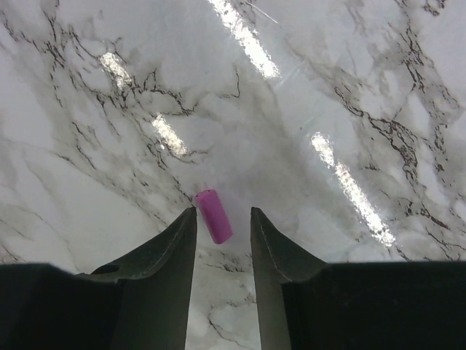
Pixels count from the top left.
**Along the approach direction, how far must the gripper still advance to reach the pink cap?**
~14 mm

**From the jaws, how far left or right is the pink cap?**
Left 9 mm

